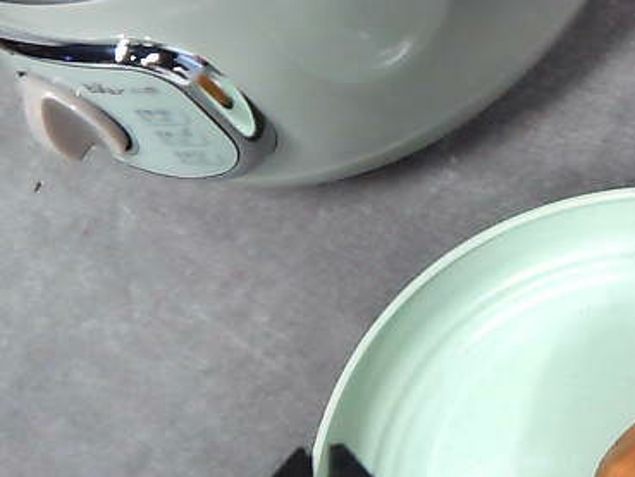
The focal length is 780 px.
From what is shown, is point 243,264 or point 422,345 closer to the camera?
point 422,345

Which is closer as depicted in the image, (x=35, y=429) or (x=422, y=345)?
(x=422, y=345)

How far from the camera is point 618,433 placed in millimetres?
236

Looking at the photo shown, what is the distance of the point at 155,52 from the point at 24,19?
0.129 feet

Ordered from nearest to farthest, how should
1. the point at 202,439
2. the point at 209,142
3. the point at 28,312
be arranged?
the point at 209,142 → the point at 202,439 → the point at 28,312

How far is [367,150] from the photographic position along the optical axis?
0.865 feet

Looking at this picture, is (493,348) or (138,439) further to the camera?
(138,439)

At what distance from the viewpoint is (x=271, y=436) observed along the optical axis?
285 millimetres

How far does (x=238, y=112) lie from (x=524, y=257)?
0.335 ft

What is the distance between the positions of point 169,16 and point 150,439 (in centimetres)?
17.1

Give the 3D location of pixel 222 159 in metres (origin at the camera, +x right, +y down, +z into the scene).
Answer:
(-0.030, -0.025, 0.252)

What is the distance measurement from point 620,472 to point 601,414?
0.188ft

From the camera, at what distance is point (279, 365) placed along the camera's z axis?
0.29 m

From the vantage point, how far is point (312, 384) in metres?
0.29

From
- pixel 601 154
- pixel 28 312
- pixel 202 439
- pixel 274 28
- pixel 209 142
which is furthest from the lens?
pixel 28 312

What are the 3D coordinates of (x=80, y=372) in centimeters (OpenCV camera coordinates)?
(-10.1, 5.7, 33.0)

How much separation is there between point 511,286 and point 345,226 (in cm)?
7.5

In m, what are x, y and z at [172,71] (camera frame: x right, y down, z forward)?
(-0.040, -0.046, 0.221)

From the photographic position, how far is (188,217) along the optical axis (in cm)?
33.6

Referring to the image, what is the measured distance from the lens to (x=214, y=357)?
30.6 cm

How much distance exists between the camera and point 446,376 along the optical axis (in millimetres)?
258

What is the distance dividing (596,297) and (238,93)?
5.08 inches

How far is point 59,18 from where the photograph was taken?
215 millimetres
